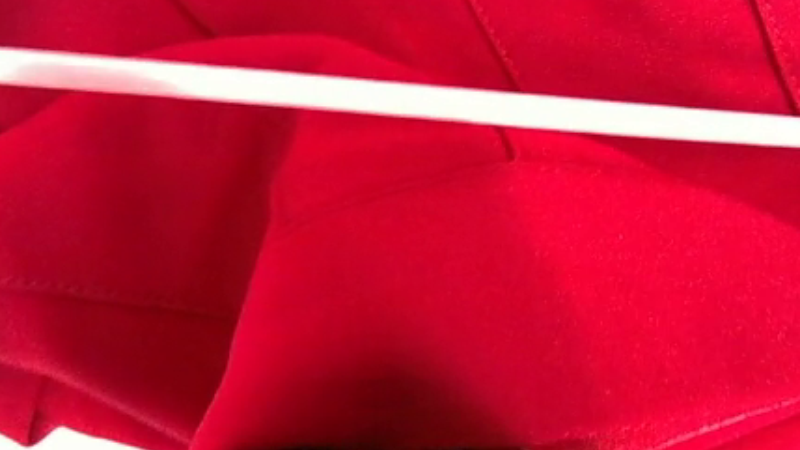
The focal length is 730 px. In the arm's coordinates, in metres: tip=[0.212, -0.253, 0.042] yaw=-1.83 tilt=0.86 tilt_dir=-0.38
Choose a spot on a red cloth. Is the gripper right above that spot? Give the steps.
Red cloth: pixel (202, 281)
Spot straight below the gripper: (383, 381)
Offset right in the picture ~ -0.037 m
Offset up in the picture ~ 0.021 m
Picture right, in the arm's axes = (cos(yaw), sin(yaw)) = (cos(-1.83), sin(-1.83)) = (-0.256, -0.967)
Picture up, in the arm's axes = (-sin(yaw), cos(yaw)) = (0.967, -0.256)
Move = offset right * picture right + offset up * picture up = -0.037 * (-0.256, -0.967) + 0.021 * (0.967, -0.256) = (0.030, 0.030) m
New position = tip + move = (0.212, -0.253) + (0.030, 0.030) = (0.242, -0.223) m
Length of the move = sqrt(0.030**2 + 0.030**2) = 0.042 m
Lined up (within 0.02 m)? 0.042 >= 0.02, so no
